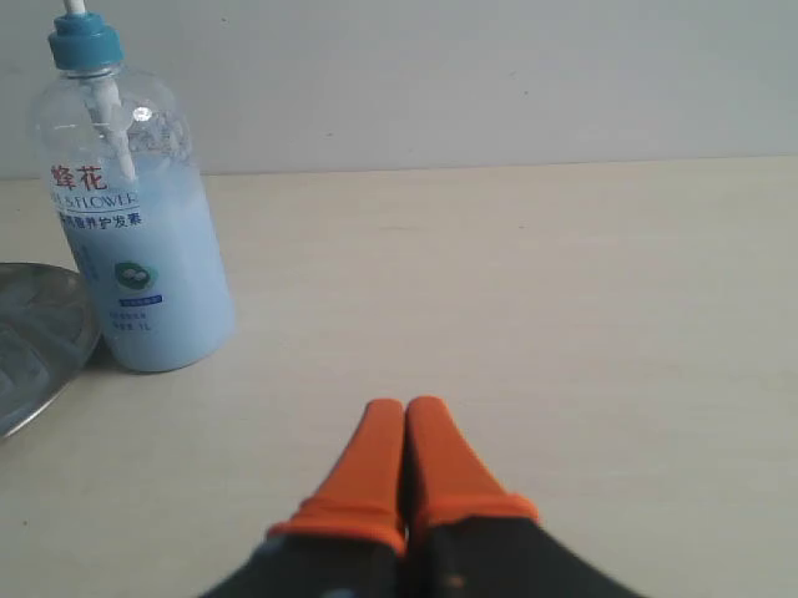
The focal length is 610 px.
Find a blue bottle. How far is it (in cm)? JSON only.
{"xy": [144, 267], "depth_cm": 37.0}
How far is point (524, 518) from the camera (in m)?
0.077
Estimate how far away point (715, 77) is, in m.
0.635
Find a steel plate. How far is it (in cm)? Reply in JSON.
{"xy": [38, 338], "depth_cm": 44.9}
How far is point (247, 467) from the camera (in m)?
0.347
